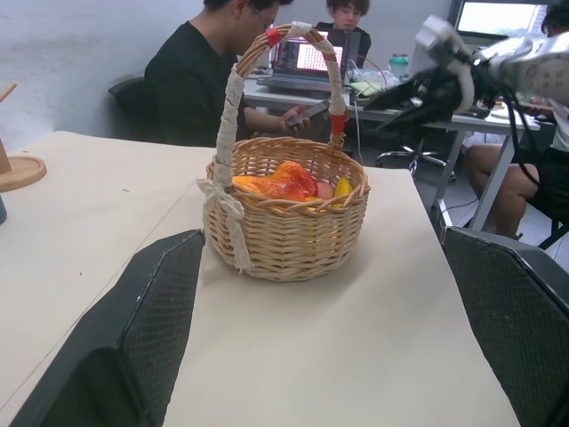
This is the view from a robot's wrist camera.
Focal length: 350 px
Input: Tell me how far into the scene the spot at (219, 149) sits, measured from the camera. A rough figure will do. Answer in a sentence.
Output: From the lens, the spot at (219, 149) is about 12 in away.
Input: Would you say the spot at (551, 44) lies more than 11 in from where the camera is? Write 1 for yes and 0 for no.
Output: 1
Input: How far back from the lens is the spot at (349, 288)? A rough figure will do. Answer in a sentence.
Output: Looking through the camera, the spot at (349, 288) is about 15 in away.
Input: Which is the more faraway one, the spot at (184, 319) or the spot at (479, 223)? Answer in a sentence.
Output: Looking at the spot at (184, 319) and the spot at (479, 223), the one further back is the spot at (479, 223).
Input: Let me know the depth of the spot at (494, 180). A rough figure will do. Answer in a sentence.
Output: The spot at (494, 180) appears at a camera distance of 46 in.
